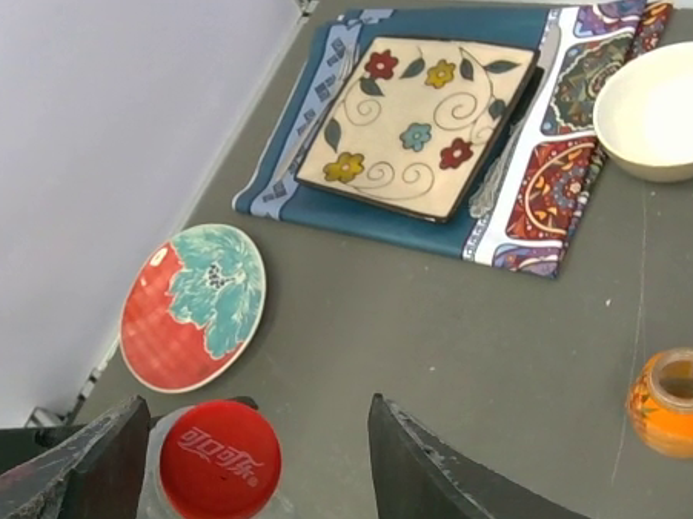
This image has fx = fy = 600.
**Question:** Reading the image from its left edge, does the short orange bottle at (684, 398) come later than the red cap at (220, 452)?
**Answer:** Yes

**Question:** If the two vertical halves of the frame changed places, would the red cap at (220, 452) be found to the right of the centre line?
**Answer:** Yes

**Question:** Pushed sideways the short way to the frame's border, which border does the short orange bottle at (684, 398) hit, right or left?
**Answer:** Right

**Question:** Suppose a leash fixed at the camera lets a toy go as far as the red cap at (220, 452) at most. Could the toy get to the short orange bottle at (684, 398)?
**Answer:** No

